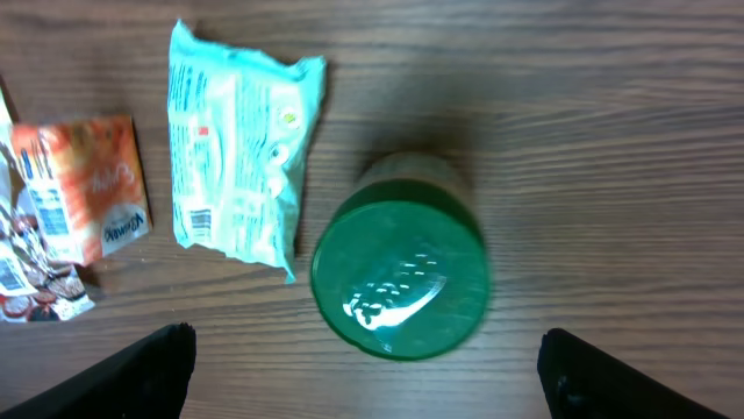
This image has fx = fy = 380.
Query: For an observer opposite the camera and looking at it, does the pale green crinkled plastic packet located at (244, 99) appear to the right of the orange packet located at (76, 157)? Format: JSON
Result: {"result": "no"}
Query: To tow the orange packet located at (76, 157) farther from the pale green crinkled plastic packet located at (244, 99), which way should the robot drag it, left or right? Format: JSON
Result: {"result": "left"}
